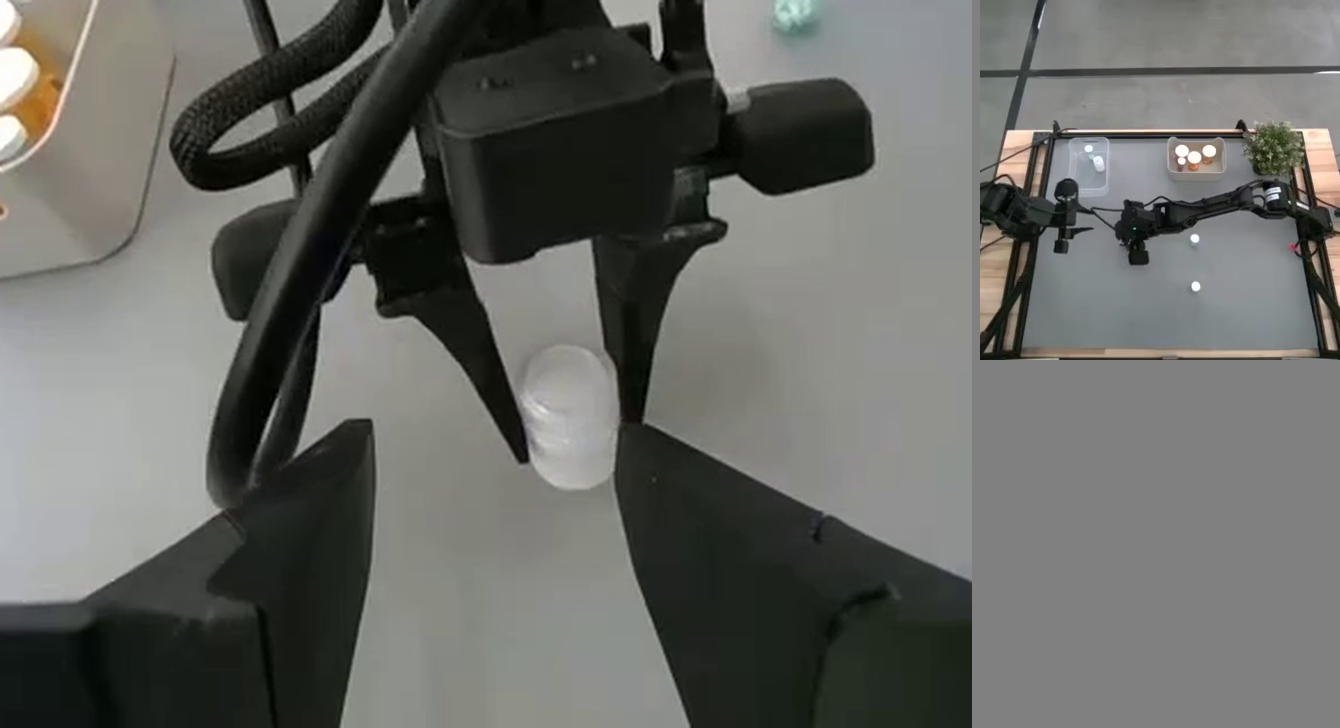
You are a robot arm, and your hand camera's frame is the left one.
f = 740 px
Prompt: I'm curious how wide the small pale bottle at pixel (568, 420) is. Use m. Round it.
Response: about 0.03 m

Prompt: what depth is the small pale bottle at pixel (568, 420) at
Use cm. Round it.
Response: about 23 cm

